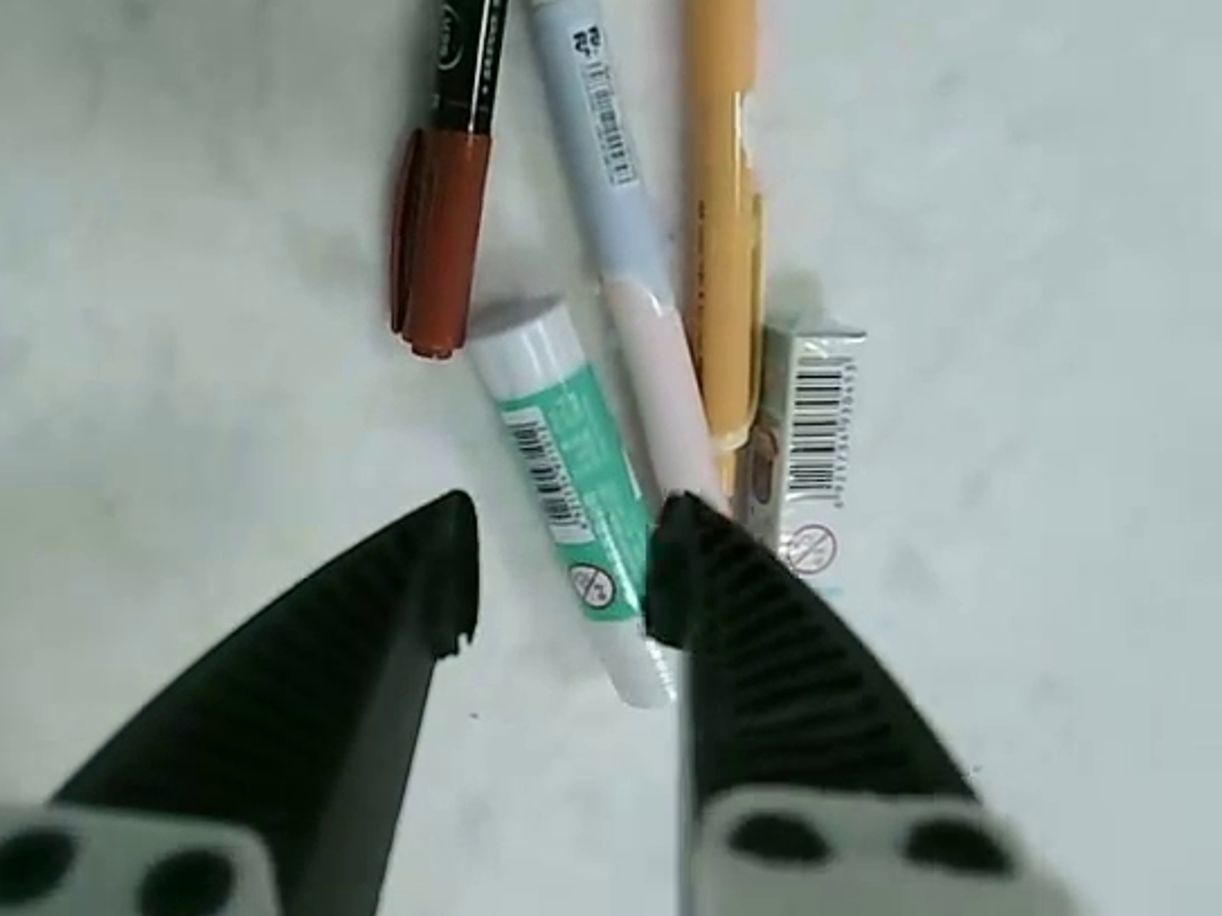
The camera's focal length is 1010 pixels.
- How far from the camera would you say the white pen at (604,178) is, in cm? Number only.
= 18.7
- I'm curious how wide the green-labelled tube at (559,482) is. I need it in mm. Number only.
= 19
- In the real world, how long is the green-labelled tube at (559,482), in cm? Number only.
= 8.3
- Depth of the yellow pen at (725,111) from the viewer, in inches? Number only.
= 7.5
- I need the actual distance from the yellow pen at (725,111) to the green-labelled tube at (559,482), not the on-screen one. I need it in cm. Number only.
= 7.6
